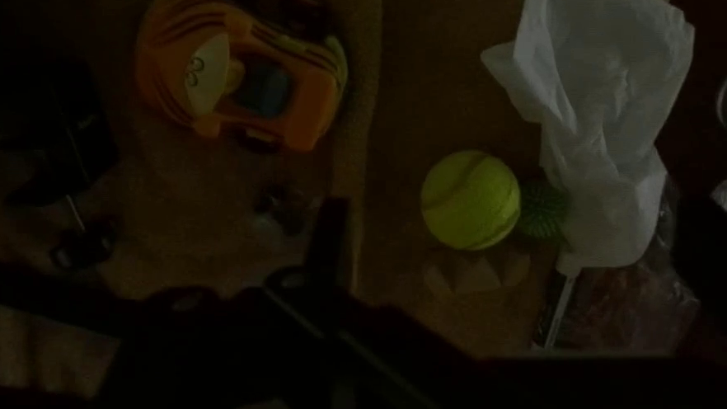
How far from the camera would you say the dark green spiky ball at x=542, y=210 is?
[1] 845 mm [2] 390 mm
[2] 390 mm
Width of the yellow-green tennis ball at x=470, y=200 please.
[1] 34 mm [2] 61 mm
[2] 61 mm
how far apart the yellow-green tennis ball at x=470, y=200 and the orange toy car at x=243, y=68
[1] 149 mm [2] 242 mm
[1] 149 mm
What distance is the yellow-green tennis ball at x=470, y=200 from the camera at?
[1] 203 mm [2] 623 mm [3] 356 mm
[3] 356 mm
